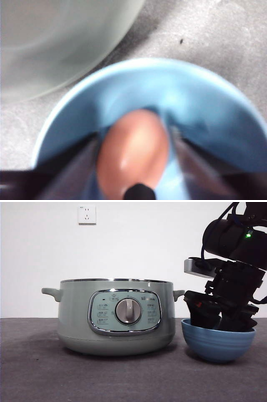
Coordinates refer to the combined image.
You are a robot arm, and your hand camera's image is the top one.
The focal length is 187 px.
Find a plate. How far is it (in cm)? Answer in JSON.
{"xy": [188, 104], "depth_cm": 12.1}
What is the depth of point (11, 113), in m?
0.165
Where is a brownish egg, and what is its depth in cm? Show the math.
Location: (133, 150)
Opposite edges: (132, 111), (132, 184)
Apparent span = 184 − 111 = 73 px
Physical span ≈ 4.2 cm
Depth = focal length × physical span / apparent span = 187 × 4.2 / 73 = 10.8 cm
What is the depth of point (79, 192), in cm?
9.7
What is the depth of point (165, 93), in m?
0.121
